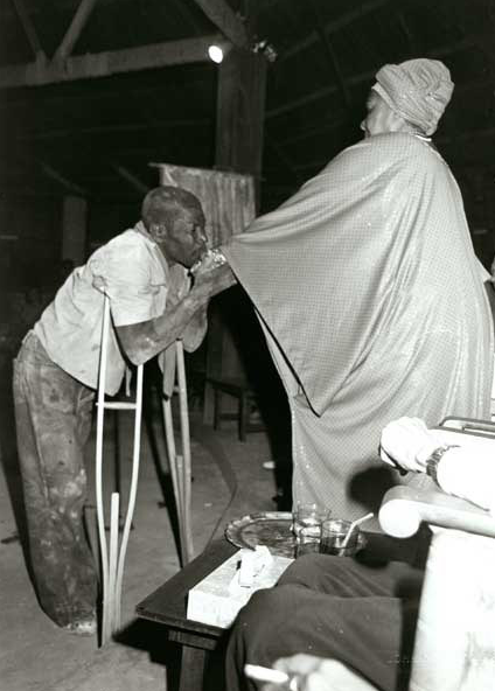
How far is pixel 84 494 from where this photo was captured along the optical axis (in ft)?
10.7

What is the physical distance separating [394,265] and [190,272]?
1052 mm

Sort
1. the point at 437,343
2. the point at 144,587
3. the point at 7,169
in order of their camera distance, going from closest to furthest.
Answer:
the point at 437,343 → the point at 144,587 → the point at 7,169

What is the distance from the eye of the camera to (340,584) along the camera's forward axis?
1673 mm

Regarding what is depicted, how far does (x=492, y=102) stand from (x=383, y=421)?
6026mm

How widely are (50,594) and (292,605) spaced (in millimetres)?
2229

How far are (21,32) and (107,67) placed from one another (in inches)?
82.7

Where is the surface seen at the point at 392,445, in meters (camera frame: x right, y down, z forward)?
(0.29, 0.20, 1.28)

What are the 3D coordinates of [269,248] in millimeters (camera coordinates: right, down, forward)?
(85, -385, 2577)

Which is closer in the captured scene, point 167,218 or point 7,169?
point 167,218

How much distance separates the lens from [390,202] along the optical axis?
2.44m

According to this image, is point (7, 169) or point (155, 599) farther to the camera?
point (7, 169)

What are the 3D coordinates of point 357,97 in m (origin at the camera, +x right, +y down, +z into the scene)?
(1.41, -3.17, 8.35)

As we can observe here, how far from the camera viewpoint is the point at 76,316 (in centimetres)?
311

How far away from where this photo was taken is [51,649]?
3058 mm

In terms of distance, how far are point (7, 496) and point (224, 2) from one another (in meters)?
4.60

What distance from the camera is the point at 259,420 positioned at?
7.35 meters

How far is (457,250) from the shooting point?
8.06 feet

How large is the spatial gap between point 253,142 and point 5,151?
7439mm

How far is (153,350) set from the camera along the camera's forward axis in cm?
285

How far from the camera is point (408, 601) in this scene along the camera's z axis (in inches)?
57.7

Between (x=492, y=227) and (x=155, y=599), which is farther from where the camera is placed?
(x=492, y=227)

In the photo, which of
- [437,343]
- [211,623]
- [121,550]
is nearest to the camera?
[211,623]
